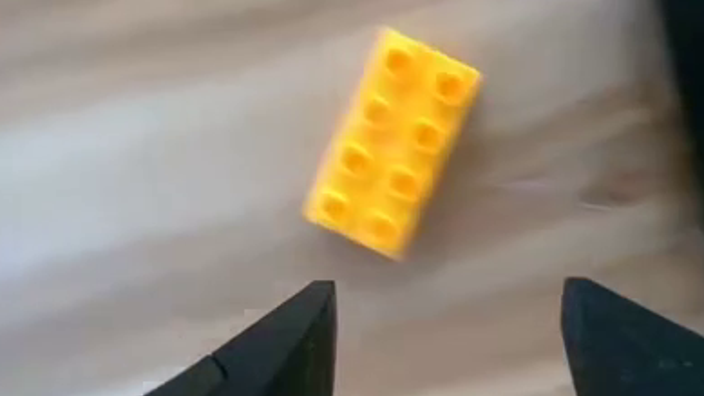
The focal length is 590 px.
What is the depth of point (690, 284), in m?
0.21
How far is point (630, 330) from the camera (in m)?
0.08
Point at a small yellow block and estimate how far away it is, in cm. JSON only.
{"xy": [402, 120], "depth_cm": 17.8}
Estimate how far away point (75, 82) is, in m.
0.20
